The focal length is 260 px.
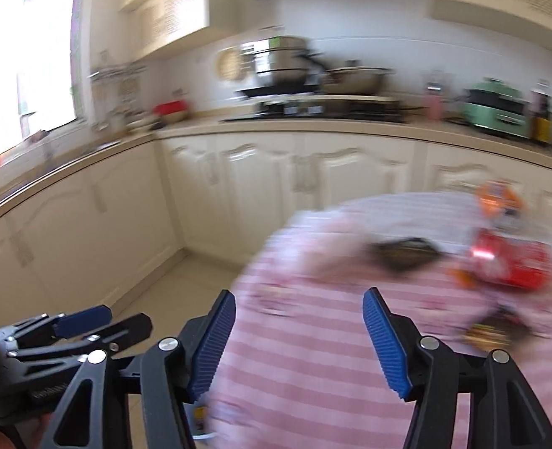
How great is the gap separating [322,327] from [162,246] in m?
1.386

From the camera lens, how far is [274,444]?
0.124 m

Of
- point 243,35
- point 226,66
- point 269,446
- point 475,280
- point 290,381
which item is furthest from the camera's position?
point 226,66

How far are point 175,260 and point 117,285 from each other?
43.0 cm

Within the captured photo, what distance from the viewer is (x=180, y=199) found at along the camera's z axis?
135.4 cm

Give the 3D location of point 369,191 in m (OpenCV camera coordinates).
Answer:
(0.314, -0.112, 0.830)

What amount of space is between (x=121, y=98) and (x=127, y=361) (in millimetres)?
1953

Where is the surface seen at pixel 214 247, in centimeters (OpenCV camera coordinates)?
(-33.8, 12.2, 139.3)

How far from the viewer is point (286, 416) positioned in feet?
0.468

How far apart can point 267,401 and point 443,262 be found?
24.8cm

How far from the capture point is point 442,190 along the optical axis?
2.280 ft

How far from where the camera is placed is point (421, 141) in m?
0.664

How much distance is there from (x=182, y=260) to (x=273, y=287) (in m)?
1.448

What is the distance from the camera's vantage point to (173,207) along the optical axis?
1.414 m

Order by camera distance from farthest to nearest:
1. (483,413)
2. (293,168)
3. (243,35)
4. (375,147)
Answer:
(243,35), (293,168), (375,147), (483,413)

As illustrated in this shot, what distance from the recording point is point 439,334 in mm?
181

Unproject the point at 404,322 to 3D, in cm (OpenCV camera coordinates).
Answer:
(4.8, 3.7, 8.4)

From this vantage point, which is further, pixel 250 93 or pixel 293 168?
pixel 250 93

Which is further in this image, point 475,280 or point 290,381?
point 475,280

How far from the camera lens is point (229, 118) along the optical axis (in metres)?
1.112

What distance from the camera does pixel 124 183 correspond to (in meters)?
1.116

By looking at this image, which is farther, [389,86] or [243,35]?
[243,35]

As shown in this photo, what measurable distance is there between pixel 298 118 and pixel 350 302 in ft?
2.539
